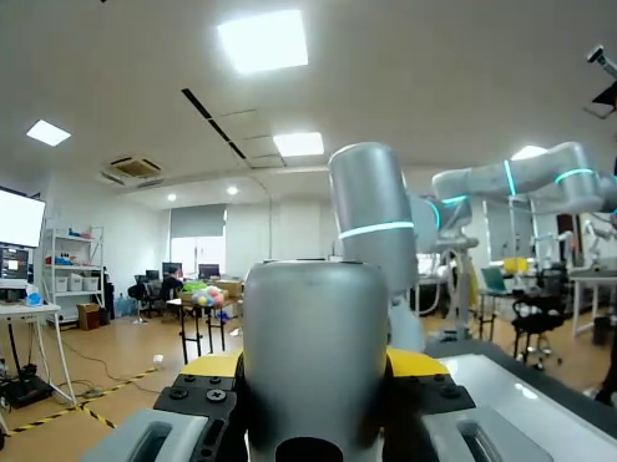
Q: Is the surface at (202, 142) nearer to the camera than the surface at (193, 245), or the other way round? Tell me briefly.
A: It looks like the surface at (202, 142) is nearer.
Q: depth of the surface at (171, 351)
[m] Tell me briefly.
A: I'd estimate 2.61 m.
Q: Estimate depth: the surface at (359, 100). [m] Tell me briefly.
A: I'd say 2.42 m.
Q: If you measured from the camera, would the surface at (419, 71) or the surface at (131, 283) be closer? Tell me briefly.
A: The surface at (419, 71) is closest.
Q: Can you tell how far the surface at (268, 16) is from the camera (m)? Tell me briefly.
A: It's about 1.29 m away.
